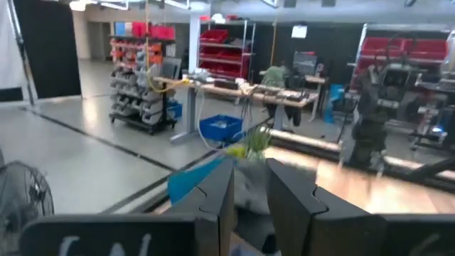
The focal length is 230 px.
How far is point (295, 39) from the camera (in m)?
4.431
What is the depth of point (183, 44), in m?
5.345
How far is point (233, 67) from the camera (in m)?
4.924
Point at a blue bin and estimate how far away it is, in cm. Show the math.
Pixel: (220, 126)
Endpoints: (200, 128), (241, 128)
Size in the image = 241 - 200 = 41 px
Actual size ≈ 59.5 cm
Depth = focal length × actual size / size in the image = 230 × 59.5 / 41 = 333.8 cm
